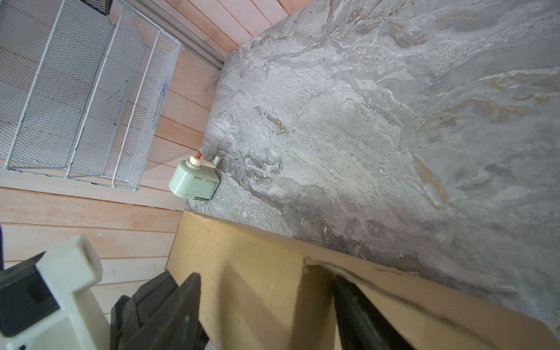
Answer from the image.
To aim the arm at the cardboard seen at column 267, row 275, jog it 0.1 centimeters to the right and 1.9 centimeters up.
